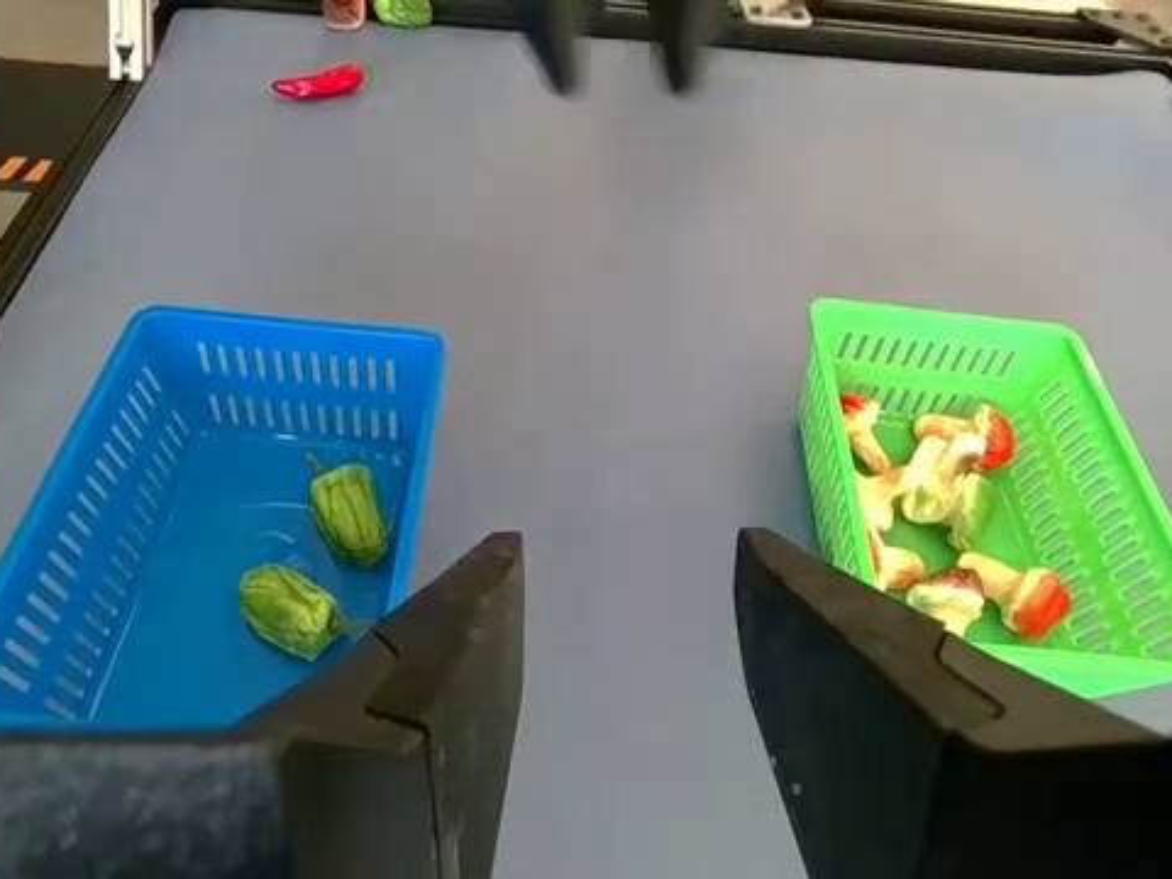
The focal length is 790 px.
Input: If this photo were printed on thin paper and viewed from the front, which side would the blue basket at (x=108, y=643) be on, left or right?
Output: left
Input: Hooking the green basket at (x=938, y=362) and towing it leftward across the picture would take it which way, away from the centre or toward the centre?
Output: toward the centre
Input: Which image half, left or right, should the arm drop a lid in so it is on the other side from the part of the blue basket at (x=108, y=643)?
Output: right
